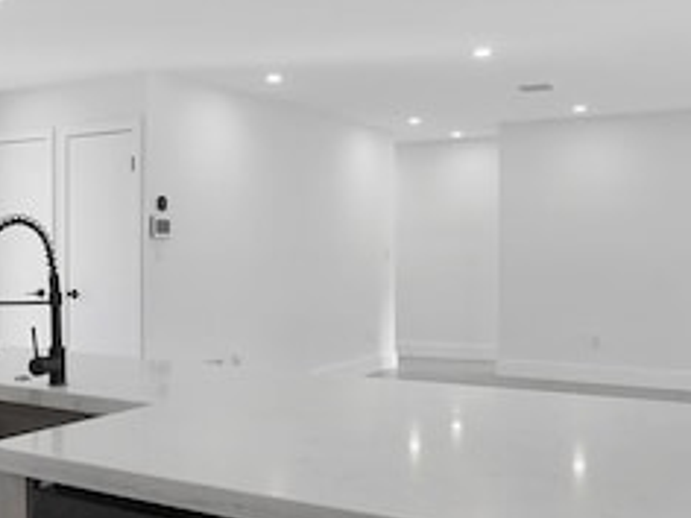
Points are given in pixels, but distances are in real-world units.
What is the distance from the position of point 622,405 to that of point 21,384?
137cm

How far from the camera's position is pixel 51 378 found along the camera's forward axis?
83.2 inches

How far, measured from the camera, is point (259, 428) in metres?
1.70

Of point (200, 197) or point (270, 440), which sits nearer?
point (270, 440)

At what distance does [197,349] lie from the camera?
6.56 meters

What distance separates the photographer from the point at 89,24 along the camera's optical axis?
15.3 ft

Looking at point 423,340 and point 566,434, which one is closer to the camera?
point 566,434

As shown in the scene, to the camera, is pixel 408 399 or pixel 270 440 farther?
pixel 408 399

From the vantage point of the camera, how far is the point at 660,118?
858 cm

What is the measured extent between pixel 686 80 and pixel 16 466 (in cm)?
647

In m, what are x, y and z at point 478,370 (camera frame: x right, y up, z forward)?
(1.27, -1.11, 9.28)

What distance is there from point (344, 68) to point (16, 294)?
3064 millimetres

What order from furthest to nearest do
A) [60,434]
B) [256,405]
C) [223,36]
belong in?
[223,36], [256,405], [60,434]

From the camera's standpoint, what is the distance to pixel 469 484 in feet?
4.44

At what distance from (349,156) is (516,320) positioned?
226 cm

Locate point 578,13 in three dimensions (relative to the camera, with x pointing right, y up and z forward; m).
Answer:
(1.17, 1.28, 4.84)

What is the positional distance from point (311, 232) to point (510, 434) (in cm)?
642

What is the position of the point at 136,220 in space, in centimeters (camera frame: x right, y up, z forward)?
(-149, 27, 614)

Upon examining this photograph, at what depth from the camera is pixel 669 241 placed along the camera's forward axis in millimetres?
8543

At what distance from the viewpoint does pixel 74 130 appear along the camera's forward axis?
6.33m

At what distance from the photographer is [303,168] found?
7.98 m

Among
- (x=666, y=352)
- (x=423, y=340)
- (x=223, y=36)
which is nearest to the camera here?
(x=223, y=36)

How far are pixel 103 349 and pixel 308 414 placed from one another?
15.7ft
